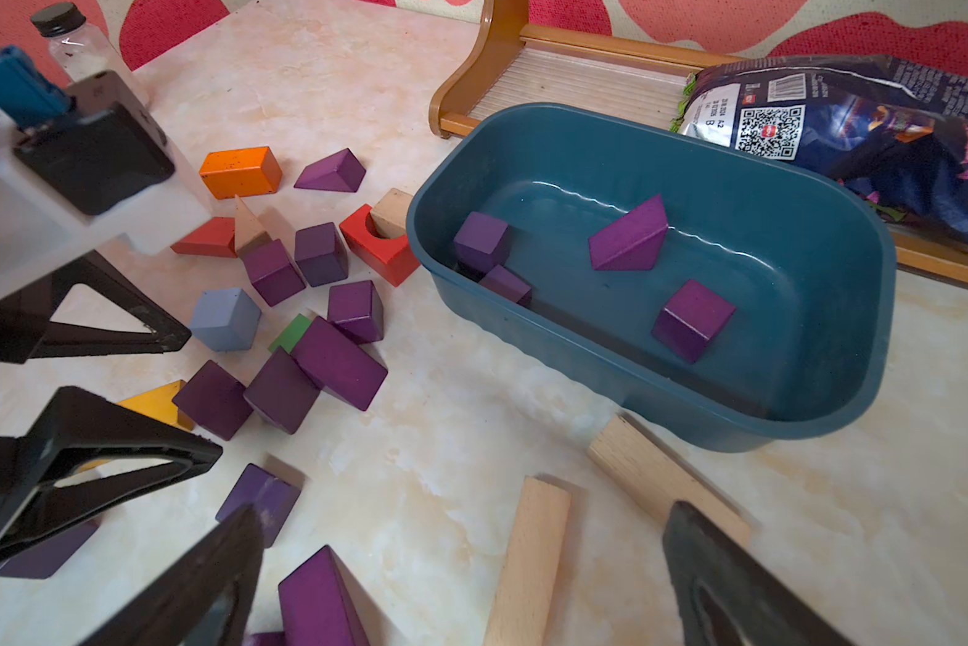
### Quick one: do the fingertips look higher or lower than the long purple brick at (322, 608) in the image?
higher

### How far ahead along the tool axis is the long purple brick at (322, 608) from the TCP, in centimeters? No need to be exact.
5

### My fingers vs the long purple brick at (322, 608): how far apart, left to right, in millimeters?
left: 65

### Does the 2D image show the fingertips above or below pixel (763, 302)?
below

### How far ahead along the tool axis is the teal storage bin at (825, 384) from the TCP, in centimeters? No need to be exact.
10

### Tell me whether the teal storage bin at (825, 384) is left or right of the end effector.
right

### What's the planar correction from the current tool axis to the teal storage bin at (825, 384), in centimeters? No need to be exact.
right: 18; down: 4

